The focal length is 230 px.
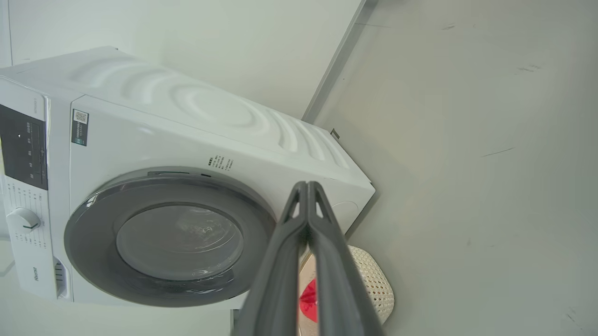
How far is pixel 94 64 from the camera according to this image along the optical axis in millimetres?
501

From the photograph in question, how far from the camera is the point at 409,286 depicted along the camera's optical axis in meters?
0.525

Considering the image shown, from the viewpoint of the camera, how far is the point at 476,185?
46.4 centimetres

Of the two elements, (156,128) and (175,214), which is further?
(175,214)

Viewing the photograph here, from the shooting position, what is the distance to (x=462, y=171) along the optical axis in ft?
1.632

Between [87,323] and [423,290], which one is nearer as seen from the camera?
[423,290]

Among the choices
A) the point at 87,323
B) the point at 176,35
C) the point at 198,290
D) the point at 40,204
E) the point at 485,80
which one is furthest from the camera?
the point at 87,323

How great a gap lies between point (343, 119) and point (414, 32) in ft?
1.272

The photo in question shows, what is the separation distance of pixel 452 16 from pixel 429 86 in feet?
0.696

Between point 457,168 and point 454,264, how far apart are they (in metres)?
0.207

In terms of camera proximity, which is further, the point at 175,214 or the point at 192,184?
the point at 175,214

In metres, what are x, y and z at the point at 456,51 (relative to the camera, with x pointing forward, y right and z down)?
(0.599, 0.417, -0.344)

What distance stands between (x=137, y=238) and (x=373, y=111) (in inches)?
33.20

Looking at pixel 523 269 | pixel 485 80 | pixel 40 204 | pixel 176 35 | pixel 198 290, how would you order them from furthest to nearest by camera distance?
pixel 176 35
pixel 198 290
pixel 485 80
pixel 40 204
pixel 523 269

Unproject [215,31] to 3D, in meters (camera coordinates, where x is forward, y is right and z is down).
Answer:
(0.852, -0.308, -0.555)

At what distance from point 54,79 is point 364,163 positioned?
2.577 feet

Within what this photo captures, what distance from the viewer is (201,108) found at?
542mm

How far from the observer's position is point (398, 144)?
691 mm

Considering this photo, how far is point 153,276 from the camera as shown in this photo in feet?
2.158

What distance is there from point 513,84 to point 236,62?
2.889 ft

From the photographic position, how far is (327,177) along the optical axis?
58.0 cm

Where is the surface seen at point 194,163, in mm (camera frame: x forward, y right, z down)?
(490, -222, -40)
